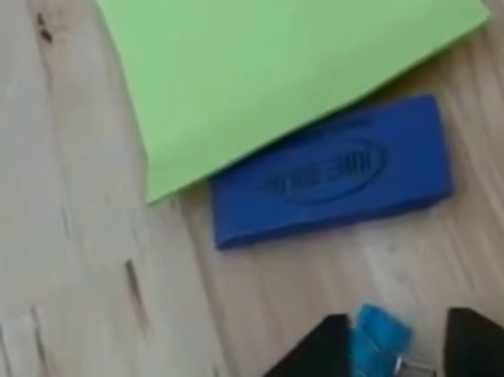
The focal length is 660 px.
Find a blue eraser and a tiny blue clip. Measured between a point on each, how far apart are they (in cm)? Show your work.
Blue eraser: at (360, 170), depth ~ 12.4 cm
Tiny blue clip: at (382, 335), depth ~ 12.0 cm
Offset in the image plane ~ 3.0 cm
Depth offset = 12.4 - 12.0 = 0.4 cm
Straight-line distance = sqrt(offset in the image plane**2 + depth offset**2) = sqrt(3.0**2 + 0.4**2) = 3.0 cm
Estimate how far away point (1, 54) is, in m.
0.17
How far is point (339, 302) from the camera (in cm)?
12.6
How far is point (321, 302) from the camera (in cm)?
12.7
